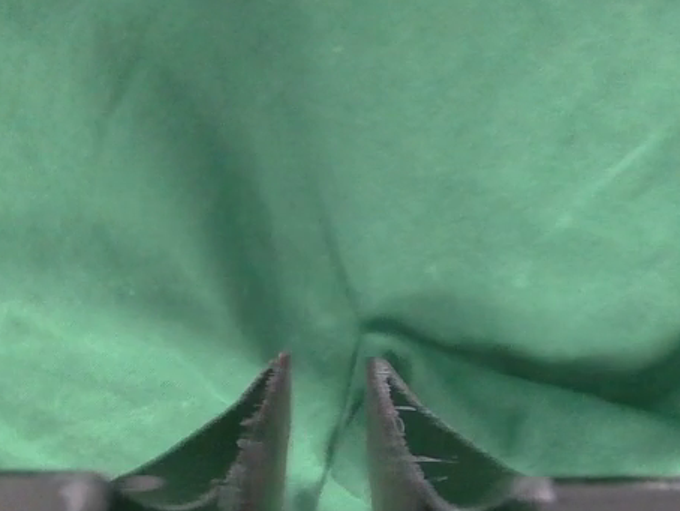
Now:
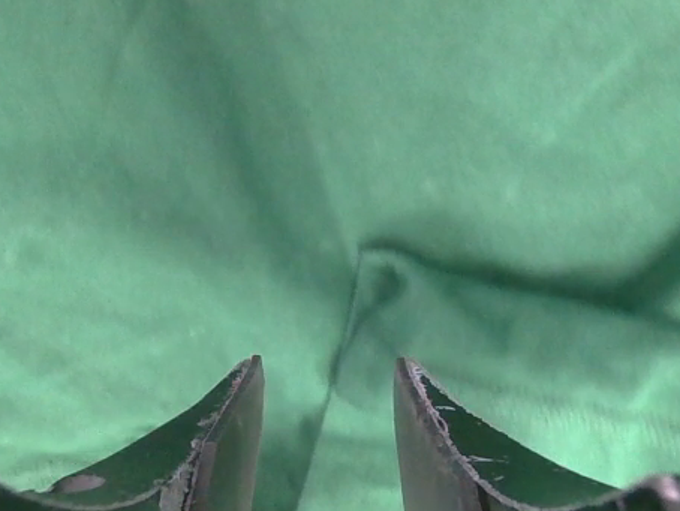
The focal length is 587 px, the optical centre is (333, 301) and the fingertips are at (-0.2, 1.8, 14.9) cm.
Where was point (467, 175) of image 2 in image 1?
[474, 259]
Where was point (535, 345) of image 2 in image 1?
[543, 439]
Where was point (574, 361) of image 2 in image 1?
[585, 463]
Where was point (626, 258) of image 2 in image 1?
[646, 347]
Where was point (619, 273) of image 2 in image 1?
[637, 363]
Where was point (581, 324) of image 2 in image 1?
[594, 419]
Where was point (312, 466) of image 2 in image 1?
out of view
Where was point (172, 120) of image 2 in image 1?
[160, 198]
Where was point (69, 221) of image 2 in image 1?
[55, 295]
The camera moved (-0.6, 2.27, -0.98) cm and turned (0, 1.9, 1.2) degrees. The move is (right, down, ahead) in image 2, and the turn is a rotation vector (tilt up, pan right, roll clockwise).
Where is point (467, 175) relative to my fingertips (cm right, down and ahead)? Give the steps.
In image 1: (474, 259)
Lens distortion: small
Corrected for the turn = (474, 259) rotated by (0, -1.9, -1.2) degrees = (453, 257)
Disparity in y = 257 - 175 = 82 px
Pixels from centre = 257 - 301 = -44 px
Depth = (focal length * move down - pixels from centre * move ahead) / disparity = (587 * 2.27 - (-44) * (-0.98)) / 82 = (1332.49 - 43.12) / 82 = 1289.37 / 82 = 15.7 cm
Right of the camera = (x - centre x) * depth / focal length = (467 - 333) * 15.7 / 587 = 3.6 cm
Down from the camera = (y - centre y) * depth / focal length = (175 - 301) * 15.7 / 587 = -3.4 cm
Offset = (right, down, depth) - fingertips = (3.6, -3.4, 15.7) - (-0.2, 1.8, 14.9) = (3.8, -5.2, 0.8) cm
Between the fingers? no
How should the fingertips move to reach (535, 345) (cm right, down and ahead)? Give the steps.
In image 1: (543, 439)
Lens distortion: small
Corrected for the turn = (543, 439) rotated by (0, -1.9, -1.2) degrees = (524, 433)
Disparity in y = 433 - 345 = 88 px
Pixels from centre = 433 - 301 = 132 px
Depth = (focal length * move down - pixels from centre * move ahead) / disparity = (587 * 2.27 - 132 * (-0.98)) / 88 = (1332.49 - (-129.36)) / 88 = 1461.85 / 88 = 16.6 cm
Right of the camera = (x - centre x) * depth / focal length = (535 - 333) * 16.6 / 587 = 5.7 cm
Down from the camera = (y - centre y) * depth / focal length = (345 - 301) * 16.6 / 587 = 1.2 cm
Offset = (right, down, depth) - fingertips = (5.7, 1.2, 16.6) - (-0.2, 1.8, 14.9) = (5.9, -0.6, 1.7) cm
Between the fingers? no
